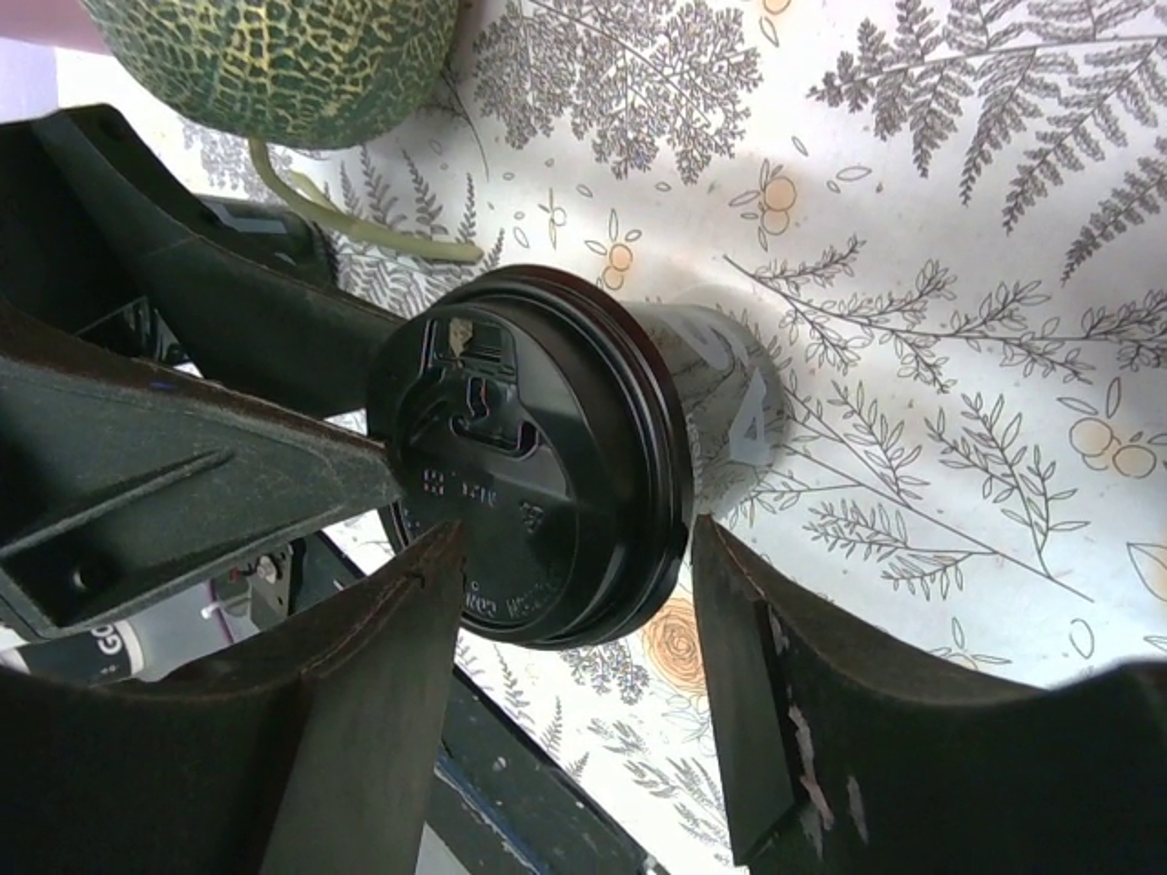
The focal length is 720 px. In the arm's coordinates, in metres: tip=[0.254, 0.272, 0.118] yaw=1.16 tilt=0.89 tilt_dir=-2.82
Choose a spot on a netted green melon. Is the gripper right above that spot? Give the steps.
Netted green melon: at (301, 73)
Spot straight below the gripper: (577, 537)
Gap right in the picture ≈ -0.123 m
Gap up in the picture ≈ 0.110 m
Picture right, in the arm's axes = (cos(yaw), sin(yaw)) = (cos(1.16), sin(1.16)) = (0.399, 0.917)
Picture up, in the arm's axes = (-sin(yaw), cos(yaw)) = (-0.917, 0.399)
Move = gap right · picture right + gap up · picture up = -0.123 · (0.399, 0.917) + 0.110 · (-0.917, 0.399) = (-0.150, -0.069) m
Target = tip + move = (0.254, 0.272) + (-0.150, -0.069) = (0.104, 0.203) m
Length of the move = √((-0.150)² + (-0.069)²) = 0.165 m
Lined up (within 0.02 m)? 0.165 ≥ 0.02, so no
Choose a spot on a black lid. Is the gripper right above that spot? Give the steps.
Black lid: at (524, 405)
Spot straight below the gripper: (577, 537)
Gap right in the picture ≈ -0.009 m
Gap up in the picture ≈ 0.028 m
Picture right, in the arm's axes = (cos(yaw), sin(yaw)) = (cos(1.16), sin(1.16)) = (0.399, 0.917)
Picture up, in the arm's axes = (-sin(yaw), cos(yaw)) = (-0.917, 0.399)
Move = gap right · picture right + gap up · picture up = -0.009 · (0.399, 0.917) + 0.028 · (-0.917, 0.399) = (-0.029, 0.003) m
Target = tip + move = (0.254, 0.272) + (-0.029, 0.003) = (0.225, 0.275) m
Length of the move = √((-0.029)² + 0.003²) = 0.029 m
Lined up (within 0.02 m)? 0.029 ≥ 0.02, so no
